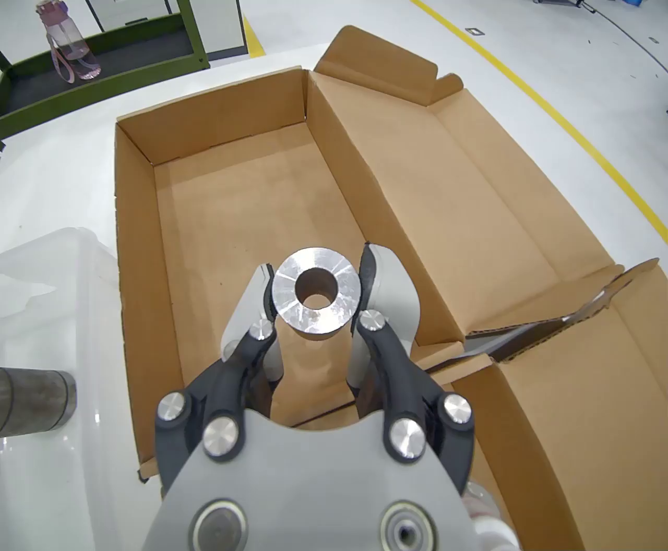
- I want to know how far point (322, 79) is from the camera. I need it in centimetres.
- Close to 26.8 centimetres.
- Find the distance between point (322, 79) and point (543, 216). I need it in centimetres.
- ~30.5 centimetres
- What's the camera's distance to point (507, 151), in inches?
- Approximately 12.5 inches.
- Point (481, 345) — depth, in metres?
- Estimated at 0.155 metres.
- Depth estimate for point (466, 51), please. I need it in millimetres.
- It's roughly 1534 millimetres from the lens.
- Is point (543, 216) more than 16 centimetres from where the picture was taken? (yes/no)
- yes
